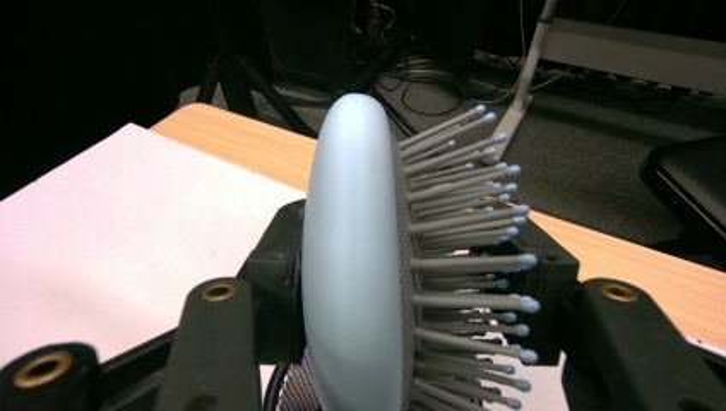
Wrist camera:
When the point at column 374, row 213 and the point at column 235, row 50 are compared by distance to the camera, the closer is the point at column 374, row 213.
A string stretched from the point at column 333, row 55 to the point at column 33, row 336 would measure 141.1 centimetres.
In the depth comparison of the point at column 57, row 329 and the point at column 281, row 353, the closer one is the point at column 281, row 353.
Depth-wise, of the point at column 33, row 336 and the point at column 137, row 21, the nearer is the point at column 33, row 336.
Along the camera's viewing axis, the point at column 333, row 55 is 149.6 centimetres out.
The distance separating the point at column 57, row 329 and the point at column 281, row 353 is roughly 30.1 centimetres.
